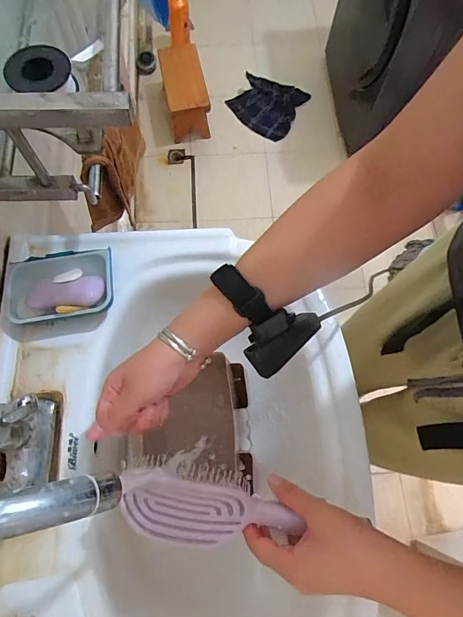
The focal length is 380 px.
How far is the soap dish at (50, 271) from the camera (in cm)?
50.3
